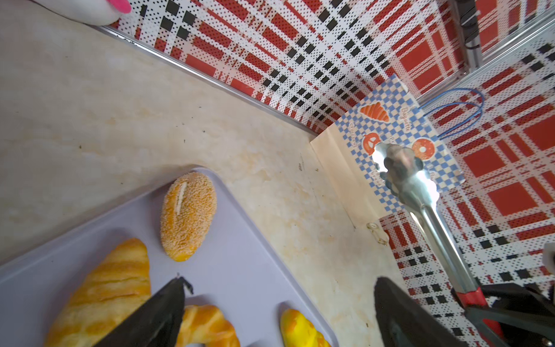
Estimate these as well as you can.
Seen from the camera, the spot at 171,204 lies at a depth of 24 cm.
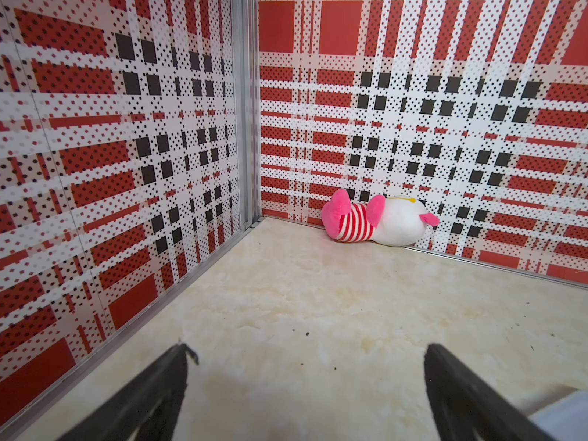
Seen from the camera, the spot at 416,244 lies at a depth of 51 cm.
